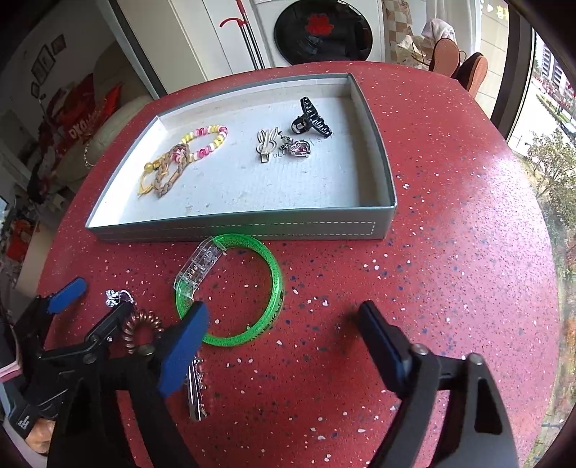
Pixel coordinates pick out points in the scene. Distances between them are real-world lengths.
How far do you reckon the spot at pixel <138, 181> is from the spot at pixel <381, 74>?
40.0 centimetres

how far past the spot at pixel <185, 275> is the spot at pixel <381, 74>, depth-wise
11.2 centimetres

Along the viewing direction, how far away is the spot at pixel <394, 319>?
11.4 centimetres

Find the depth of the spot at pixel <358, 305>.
12.3 centimetres

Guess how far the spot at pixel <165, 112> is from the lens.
25.9 centimetres

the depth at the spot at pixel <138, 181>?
23.7 centimetres

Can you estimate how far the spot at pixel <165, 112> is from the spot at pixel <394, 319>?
37.7 centimetres

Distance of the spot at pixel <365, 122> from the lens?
16.6 centimetres

